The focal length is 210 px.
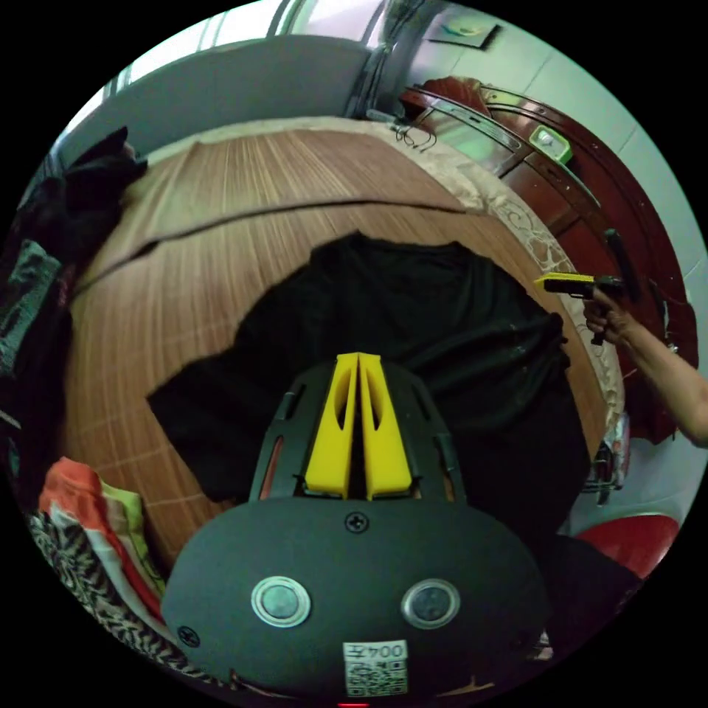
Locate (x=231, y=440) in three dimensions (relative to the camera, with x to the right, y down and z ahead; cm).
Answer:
(-12.1, 7.7, 17.1)

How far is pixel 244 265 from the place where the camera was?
0.253 m

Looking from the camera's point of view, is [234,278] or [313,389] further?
[234,278]

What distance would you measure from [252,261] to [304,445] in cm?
28.6

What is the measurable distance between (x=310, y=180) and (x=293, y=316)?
0.363m

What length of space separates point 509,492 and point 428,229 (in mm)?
510

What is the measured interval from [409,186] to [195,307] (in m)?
0.578

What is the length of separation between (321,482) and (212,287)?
0.287 m

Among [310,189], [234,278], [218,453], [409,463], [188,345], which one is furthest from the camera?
[310,189]

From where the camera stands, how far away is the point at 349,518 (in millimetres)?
48

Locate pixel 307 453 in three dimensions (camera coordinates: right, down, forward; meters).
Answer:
(-0.018, 0.033, 0.069)

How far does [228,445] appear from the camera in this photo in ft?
0.554

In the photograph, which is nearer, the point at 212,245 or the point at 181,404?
the point at 181,404

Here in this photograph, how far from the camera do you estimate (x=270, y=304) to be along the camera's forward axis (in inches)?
9.28

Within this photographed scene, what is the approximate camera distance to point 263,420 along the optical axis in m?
0.189

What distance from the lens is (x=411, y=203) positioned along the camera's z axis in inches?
15.65

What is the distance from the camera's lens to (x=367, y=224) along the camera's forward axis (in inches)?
13.09

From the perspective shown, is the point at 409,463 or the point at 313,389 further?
the point at 313,389

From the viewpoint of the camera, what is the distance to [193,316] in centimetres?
21.5

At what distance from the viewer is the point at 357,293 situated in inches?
10.76

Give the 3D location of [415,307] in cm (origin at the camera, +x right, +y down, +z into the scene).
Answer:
(8.5, -7.8, 29.0)

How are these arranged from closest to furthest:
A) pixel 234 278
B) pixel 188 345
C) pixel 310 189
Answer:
pixel 188 345 < pixel 234 278 < pixel 310 189

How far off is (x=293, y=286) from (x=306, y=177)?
13.18 inches
